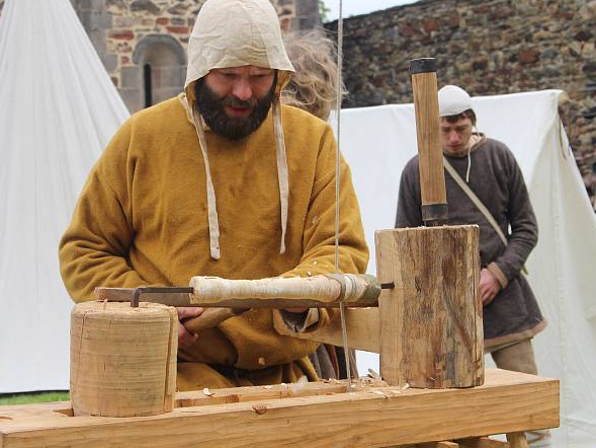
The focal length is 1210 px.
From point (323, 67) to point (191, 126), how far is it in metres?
1.23

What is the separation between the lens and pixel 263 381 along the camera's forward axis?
8.35 ft

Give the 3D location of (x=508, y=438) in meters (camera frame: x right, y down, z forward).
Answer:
(0.38, 0.39, 2.20)

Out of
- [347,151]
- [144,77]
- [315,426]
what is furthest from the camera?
[144,77]

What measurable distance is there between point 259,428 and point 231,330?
0.58m

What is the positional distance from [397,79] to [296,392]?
49.7ft

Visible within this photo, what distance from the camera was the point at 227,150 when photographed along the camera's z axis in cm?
256

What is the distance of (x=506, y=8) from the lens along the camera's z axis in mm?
15841

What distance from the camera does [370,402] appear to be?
78.2 inches

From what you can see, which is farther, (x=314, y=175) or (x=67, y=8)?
(x=67, y=8)

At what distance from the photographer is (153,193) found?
8.33 ft

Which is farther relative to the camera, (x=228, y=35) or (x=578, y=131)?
(x=578, y=131)

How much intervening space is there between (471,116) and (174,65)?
8687mm

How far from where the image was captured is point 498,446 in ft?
7.02

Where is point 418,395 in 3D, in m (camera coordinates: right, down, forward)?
(0.20, 0.29, 2.03)

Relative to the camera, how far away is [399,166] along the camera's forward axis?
232 inches

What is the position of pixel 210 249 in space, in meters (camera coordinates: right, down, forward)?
(-0.18, 0.05, 2.48)

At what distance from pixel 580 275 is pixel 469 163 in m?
1.34

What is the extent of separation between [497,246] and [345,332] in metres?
2.21

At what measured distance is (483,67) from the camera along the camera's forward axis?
1620 centimetres

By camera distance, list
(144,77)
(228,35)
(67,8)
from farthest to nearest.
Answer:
1. (144,77)
2. (67,8)
3. (228,35)

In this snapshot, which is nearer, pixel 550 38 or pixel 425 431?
pixel 425 431

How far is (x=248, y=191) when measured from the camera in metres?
2.54
